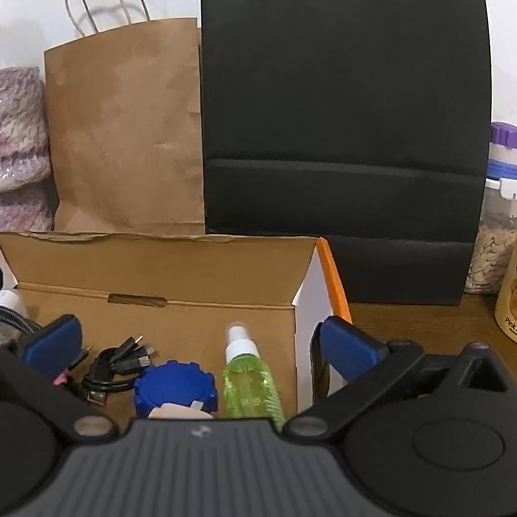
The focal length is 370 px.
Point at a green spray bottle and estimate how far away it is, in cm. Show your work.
Location: (249, 379)
Endpoints: (222, 386), (270, 371)
Size in pixels = √((270 − 222)² + (386 − 371)²) = 50 px
Real size ≈ 3.1 cm
Distance from the camera = focal length × real size ÷ size in pixels = 370 × 3.1 ÷ 50 = 22.9 cm
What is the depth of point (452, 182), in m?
0.258
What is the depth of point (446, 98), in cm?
23.6
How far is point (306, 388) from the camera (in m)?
0.208
